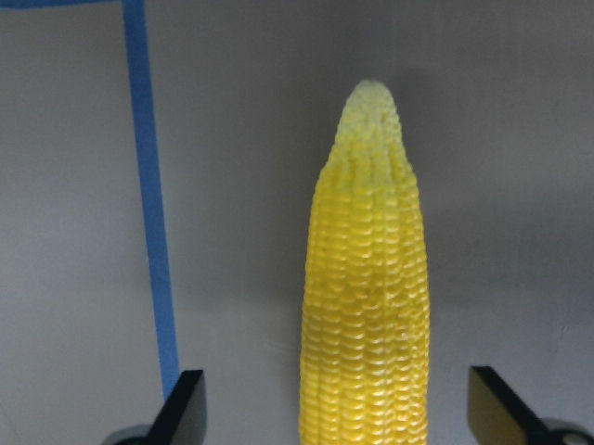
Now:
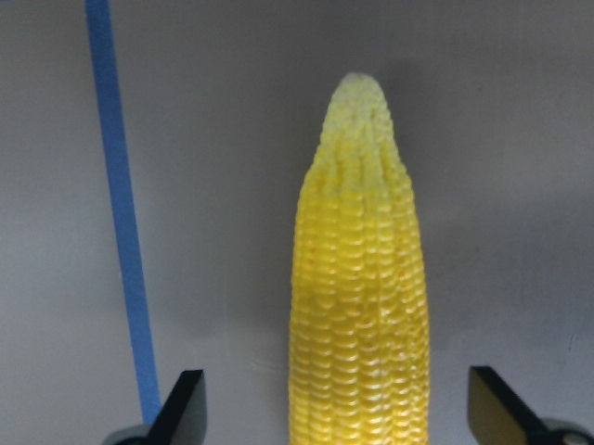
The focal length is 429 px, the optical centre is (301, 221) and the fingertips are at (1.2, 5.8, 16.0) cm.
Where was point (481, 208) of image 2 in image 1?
[480, 204]
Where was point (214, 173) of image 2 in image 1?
[236, 168]
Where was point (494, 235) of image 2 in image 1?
[492, 230]
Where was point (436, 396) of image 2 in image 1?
[435, 378]
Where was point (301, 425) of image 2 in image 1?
[311, 398]
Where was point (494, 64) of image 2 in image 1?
[495, 74]
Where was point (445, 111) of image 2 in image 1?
[450, 116]
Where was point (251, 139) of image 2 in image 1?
[270, 138]
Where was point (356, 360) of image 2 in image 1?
[363, 338]
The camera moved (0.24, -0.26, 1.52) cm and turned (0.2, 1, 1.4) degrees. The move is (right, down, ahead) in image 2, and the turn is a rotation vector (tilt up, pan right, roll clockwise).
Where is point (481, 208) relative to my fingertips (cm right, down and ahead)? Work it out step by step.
In image 1: (480, 204)
Lens distortion: small
With the camera's turn undone = (480, 204) rotated by (-0.2, -1, -1.4) degrees = (471, 201)
Parallax in x = 471 - 481 = -10 px
Pixels from centre = 471 - 301 = 170 px
Depth = (focal length * move right - pixels from centre * move ahead) / parallax = (429 * 0.24 - 170 * 1.52) / (-10) = (102.96 - 258.4) / (-10) = -155.44 / (-10) = 15.5 cm
Right of the camera = (x - centre x) * depth / focal length = (481 - 301) * 15.5 / 429 = 6.5 cm
Down from the camera = (y - centre y) * depth / focal length = (208 - 221) * 15.5 / 429 = -0.5 cm
From the fingertips = (right, down, depth) - fingertips = (6.5, -0.5, 15.5) - (1.2, 5.8, 16.0) = (5.3, -6.3, -0.5) cm
Would the fingertips close on that exact spot? no
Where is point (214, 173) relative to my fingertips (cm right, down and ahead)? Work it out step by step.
In image 1: (236, 168)
Lens distortion: small
With the camera's turn undone = (236, 168) rotated by (-0.2, -1, -1.4) degrees = (227, 171)
Parallax in x = 227 - 214 = 13 px
Pixels from centre = 227 - 301 = -74 px
Depth = (focal length * move right - pixels from centre * move ahead) / parallax = (429 * 0.24 - (-74) * 1.52) / 13 = (102.96 - (-112.48)) / 13 = 215.44 / 13 = 16.6 cm
Right of the camera = (x - centre x) * depth / focal length = (214 - 301) * 16.6 / 429 = -3.4 cm
Down from the camera = (y - centre y) * depth / focal length = (173 - 221) * 16.6 / 429 = -1.9 cm
From the fingertips = (right, down, depth) - fingertips = (-3.4, -1.9, 16.6) - (1.2, 5.8, 16.0) = (-4.6, -7.7, 0.6) cm
Would the fingertips close on that exact spot? no
